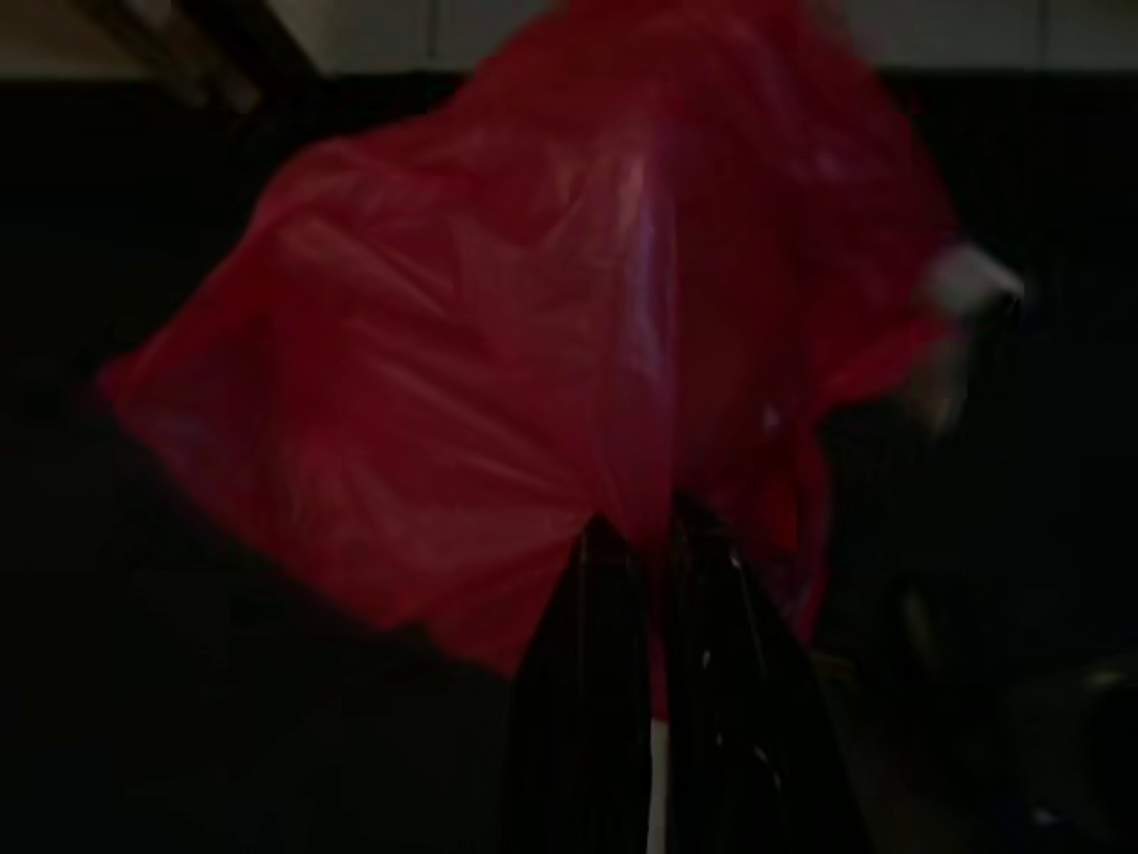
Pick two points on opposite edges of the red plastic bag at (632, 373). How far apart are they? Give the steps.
Physical span ~ 12.7 cm
Edges: (364, 135), (822, 543)
Apparent span = sqrt((822 - 364)**2 + (543 - 135)**2) = 613 px
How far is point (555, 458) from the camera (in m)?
0.12
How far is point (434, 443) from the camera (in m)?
0.13
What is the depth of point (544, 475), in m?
0.12
